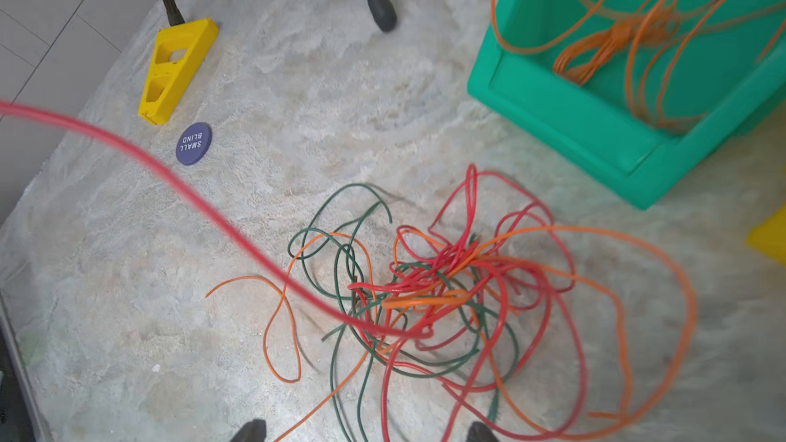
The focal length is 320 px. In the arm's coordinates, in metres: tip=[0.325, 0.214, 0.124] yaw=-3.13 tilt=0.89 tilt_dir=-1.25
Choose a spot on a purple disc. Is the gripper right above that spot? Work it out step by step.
Purple disc: at (194, 140)
Going straight down, the gripper lands at: (428, 410)
Offset right in the image: about -0.239 m
Offset up in the image: about 0.249 m
Image right, in the arm's axes = (cos(yaw), sin(yaw)) = (cos(-3.13), sin(-3.13)) = (-1.000, -0.012)
Image up, in the arm's axes = (-sin(yaw), cos(yaw)) = (0.012, -1.000)
Move = offset right * image right + offset up * image up = -0.239 * (-1.000, -0.012) + 0.249 * (0.012, -1.000) = (0.242, -0.246) m
New position = tip + move = (0.325, 0.214) + (0.242, -0.246) = (0.567, -0.032) m
Distance to move = sqrt(0.242^2 + (-0.246)^2) = 0.345 m
Lined up (within 0.02 m)? 0.345 >= 0.02, so no
